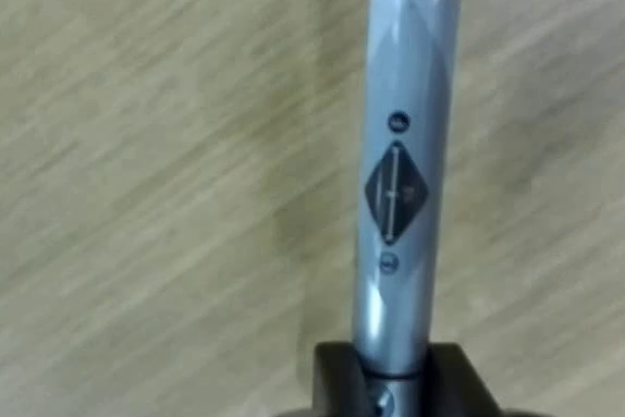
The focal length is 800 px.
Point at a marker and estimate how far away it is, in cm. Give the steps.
Location: (403, 80)
Edge pixels: (360, 172), (443, 179)
Size in the image = √((443 − 360)² + (179 − 172)²) = 83 px
Real size ≈ 1.5 cm
Distance from the camera = focal length × real size / size in the image = 800 × 1.5 / 83 = 14.5 cm
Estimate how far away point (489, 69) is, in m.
0.19
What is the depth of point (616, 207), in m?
0.20
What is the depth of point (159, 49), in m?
0.18
